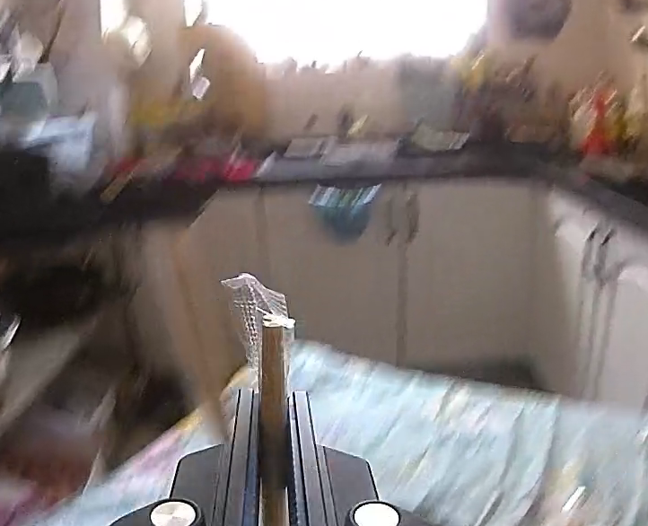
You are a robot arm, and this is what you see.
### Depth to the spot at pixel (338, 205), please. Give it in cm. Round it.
149 cm

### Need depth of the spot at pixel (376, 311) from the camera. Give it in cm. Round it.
168 cm

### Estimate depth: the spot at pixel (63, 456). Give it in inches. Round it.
44 in

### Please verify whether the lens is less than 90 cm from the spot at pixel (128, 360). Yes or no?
No

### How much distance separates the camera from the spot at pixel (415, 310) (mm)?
1683 mm

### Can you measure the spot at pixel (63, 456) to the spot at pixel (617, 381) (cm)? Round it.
127 cm

